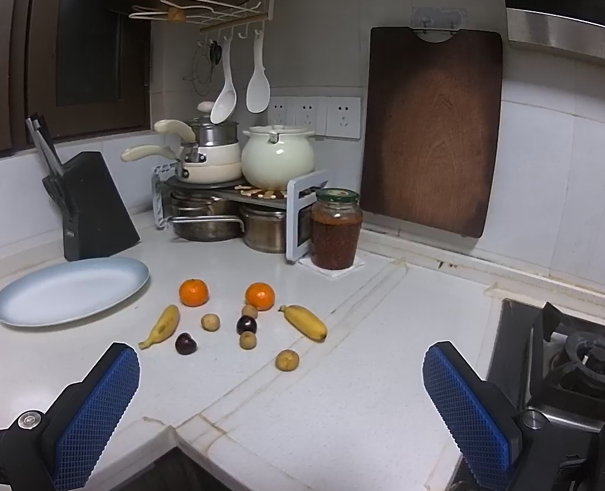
| depth to the white countertop located at column 355, row 420 | 337 mm. |
| the dark plum located at column 185, row 343 distance from the jar located at column 335, row 228 | 340 mm. |
| the pale blue oval plate located at column 70, row 292 depth beyond the small tan fruit located at column 287, row 359 | 123 mm. |
| the knife block located at column 96, row 215 camera range | 633 mm. |
| straight-line distance the white countertop located at column 355, row 420 to point column 515, row 337 | 305 mm. |
| the jar located at column 335, row 228 depth (from camera) | 637 mm. |
| Euclidean distance point column 195, row 476 to the small tan fruit located at column 287, row 359 | 190 mm. |
| range the pale blue oval plate located at column 70, row 292 to the knife block located at column 96, row 215 | 183 mm. |
